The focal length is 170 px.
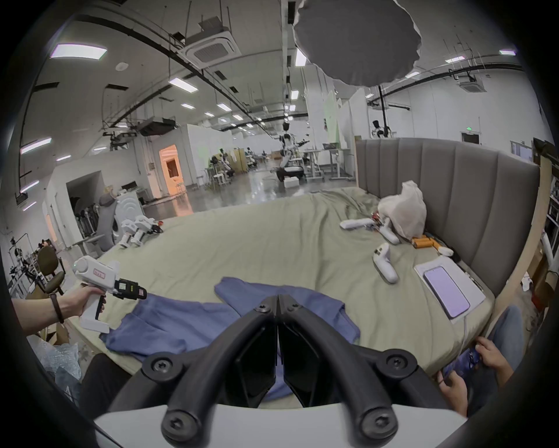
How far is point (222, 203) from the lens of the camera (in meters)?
3.459

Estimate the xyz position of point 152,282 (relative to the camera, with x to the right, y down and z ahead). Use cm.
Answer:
(-48.0, 21.9, 47.8)

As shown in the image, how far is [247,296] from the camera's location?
0.398 m

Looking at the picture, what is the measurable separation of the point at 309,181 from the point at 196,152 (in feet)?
17.550

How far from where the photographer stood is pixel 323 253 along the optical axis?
1.703 ft

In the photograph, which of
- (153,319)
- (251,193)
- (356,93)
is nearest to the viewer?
(153,319)

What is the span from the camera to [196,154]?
620.6 cm

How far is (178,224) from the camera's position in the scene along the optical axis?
104.8 cm

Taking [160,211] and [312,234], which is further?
[160,211]

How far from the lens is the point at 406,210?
1.461 ft

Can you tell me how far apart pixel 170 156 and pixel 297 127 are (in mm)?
5981

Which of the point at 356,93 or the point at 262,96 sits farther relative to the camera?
the point at 262,96

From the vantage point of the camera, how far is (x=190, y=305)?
1.242 feet

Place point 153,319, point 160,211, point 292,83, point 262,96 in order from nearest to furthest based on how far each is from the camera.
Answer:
point 153,319 → point 160,211 → point 292,83 → point 262,96

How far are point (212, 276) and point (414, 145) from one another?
2.949ft

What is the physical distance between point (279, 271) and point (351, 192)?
30.50 inches

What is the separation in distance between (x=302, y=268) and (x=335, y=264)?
98 millimetres

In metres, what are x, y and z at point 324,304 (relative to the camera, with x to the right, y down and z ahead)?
(0.100, 0.178, 0.334)

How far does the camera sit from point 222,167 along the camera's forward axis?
636.1 centimetres

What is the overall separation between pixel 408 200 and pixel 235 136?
8.130 metres

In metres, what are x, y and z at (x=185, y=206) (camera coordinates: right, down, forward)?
(-2.527, -0.465, 3.956)

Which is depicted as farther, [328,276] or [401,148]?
[401,148]

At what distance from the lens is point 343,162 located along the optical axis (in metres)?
3.988
